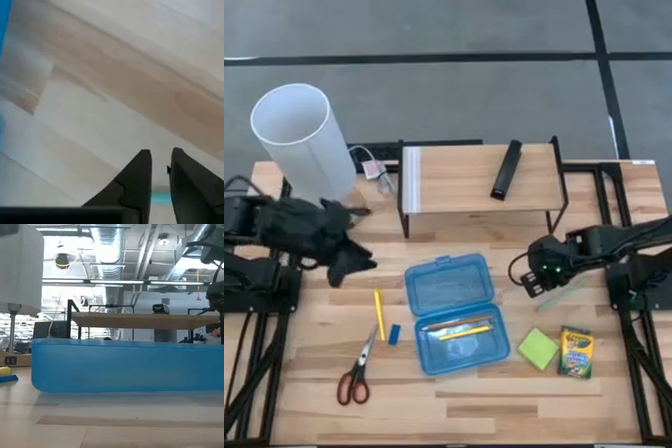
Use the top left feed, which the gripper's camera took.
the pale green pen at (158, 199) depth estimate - 6.3 in
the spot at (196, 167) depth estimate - 3.2 in
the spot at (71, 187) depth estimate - 7.2 in
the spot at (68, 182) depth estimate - 7.2 in
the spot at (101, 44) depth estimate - 6.0 in
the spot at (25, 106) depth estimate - 7.1 in
